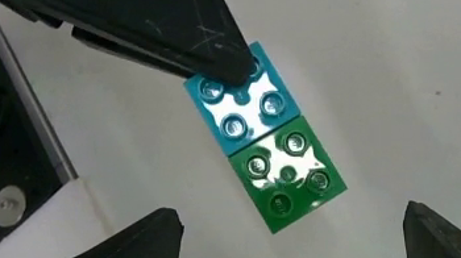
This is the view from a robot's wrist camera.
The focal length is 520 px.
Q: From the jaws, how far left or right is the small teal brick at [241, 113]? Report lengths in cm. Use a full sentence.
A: Taken left-right from the claw, the small teal brick at [241, 113] is located 1.8 centimetres to the left.
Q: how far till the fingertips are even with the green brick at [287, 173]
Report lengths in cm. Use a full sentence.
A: The forward offset of the green brick at [287, 173] from the gripper's fingertips along the gripper's axis is 2.9 centimetres.
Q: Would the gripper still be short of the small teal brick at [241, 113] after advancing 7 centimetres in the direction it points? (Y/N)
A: N
